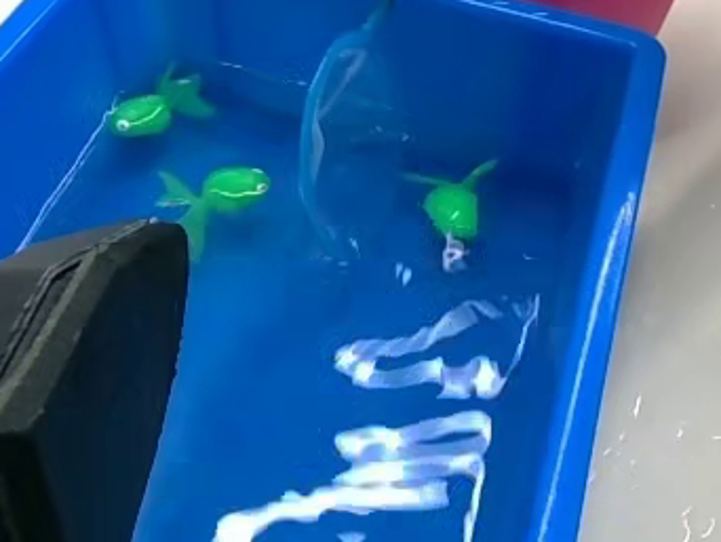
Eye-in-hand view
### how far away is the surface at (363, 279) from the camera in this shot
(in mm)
Around 280 mm.

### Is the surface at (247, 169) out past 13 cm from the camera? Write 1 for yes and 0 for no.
1

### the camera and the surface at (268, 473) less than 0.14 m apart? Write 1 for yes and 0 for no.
0

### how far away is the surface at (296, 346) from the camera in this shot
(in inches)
I'd say 10.4 in.

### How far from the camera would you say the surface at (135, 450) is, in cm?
8.0 cm, roughly.

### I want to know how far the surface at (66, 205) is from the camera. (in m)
About 0.287 m.

